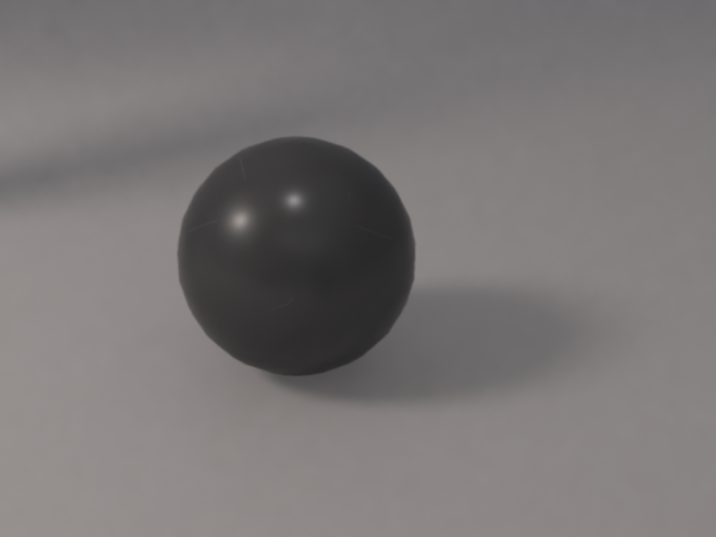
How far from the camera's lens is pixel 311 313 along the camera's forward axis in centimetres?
22.8

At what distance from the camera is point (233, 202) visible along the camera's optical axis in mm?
230

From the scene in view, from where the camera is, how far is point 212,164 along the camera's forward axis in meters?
0.436

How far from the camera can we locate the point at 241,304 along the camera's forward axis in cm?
22.8

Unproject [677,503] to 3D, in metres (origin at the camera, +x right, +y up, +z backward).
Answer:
(0.075, -0.055, -0.213)

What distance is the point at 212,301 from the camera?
0.233 meters

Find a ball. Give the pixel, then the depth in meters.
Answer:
(296, 256), 0.223 meters

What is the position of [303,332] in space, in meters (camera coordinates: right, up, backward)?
(-0.014, -0.016, -0.230)

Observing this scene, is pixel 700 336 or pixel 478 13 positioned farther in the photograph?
pixel 478 13

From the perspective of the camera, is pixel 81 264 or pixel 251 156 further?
pixel 81 264

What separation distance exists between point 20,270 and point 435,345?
0.152 m

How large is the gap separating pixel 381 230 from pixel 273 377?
0.058 m

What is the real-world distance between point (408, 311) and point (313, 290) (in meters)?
0.081

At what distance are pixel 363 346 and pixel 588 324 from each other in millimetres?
89

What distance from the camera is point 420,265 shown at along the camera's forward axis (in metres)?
0.334

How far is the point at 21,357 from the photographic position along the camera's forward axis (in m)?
0.269

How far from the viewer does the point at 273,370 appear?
9.67 inches

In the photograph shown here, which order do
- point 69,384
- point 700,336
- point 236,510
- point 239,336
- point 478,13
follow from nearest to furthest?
point 236,510
point 239,336
point 69,384
point 700,336
point 478,13
